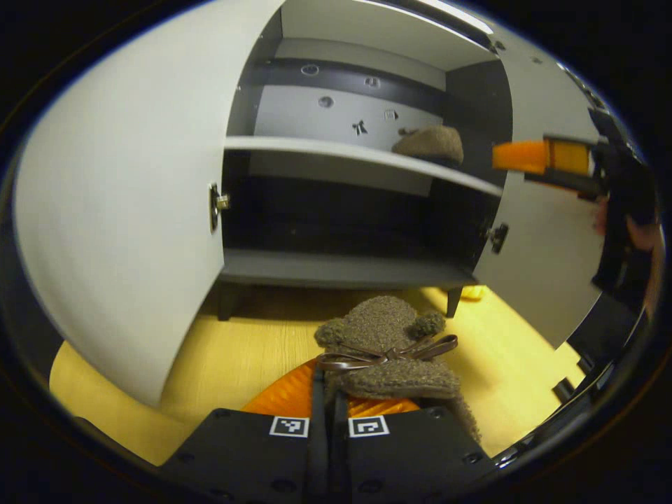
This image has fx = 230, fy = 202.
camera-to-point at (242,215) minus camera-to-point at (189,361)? 278 mm
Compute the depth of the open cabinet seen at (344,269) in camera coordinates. 349 mm
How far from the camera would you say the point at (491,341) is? 376 mm
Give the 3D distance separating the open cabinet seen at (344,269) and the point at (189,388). 314 mm
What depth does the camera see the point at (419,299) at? 510 mm
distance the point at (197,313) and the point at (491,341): 617 mm
